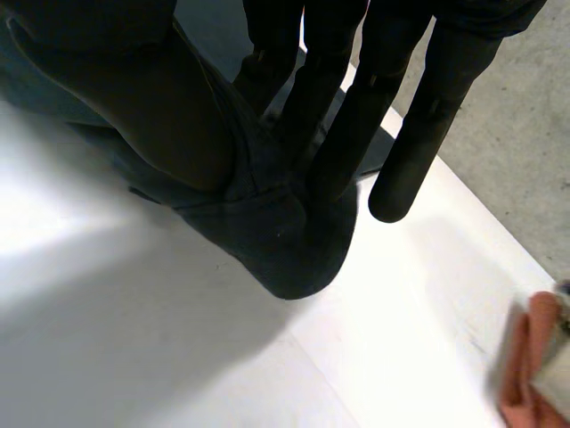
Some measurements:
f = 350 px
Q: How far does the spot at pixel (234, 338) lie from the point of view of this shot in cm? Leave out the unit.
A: 16.3
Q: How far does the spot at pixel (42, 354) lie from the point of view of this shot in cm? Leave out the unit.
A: 11.9
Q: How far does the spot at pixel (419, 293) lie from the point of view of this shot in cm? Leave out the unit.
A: 28.2
